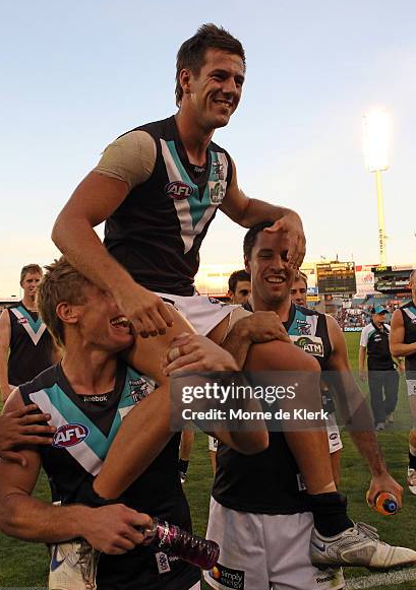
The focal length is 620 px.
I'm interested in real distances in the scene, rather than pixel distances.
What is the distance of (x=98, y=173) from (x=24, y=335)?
5395 mm

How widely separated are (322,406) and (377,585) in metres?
2.13

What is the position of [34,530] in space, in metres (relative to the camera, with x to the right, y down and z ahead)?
(-0.55, 0.74, 1.95)

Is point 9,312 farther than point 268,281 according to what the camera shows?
Yes

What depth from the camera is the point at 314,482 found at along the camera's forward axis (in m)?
2.52

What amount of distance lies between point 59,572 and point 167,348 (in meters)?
0.79

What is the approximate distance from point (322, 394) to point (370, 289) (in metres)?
68.8

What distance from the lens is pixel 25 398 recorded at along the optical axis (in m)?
2.20

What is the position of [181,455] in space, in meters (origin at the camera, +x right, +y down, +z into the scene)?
(-0.30, 1.85, 7.14)

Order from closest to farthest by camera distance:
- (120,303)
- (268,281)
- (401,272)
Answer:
(120,303) < (268,281) < (401,272)

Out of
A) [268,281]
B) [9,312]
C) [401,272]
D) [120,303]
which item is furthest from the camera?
[401,272]

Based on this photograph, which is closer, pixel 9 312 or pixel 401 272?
pixel 9 312

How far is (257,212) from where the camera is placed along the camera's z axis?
318cm

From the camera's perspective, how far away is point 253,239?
334 centimetres

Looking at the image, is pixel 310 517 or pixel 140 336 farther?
pixel 310 517

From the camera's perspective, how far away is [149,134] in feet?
8.07

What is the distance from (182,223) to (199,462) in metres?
6.50

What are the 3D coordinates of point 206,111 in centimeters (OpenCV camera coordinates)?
(0, -75, 253)

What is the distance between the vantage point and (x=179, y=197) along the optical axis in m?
2.56

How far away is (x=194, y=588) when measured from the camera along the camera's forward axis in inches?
86.6

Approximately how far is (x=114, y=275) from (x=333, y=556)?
1451 millimetres

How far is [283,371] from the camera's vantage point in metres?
2.41

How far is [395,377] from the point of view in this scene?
39.4 ft
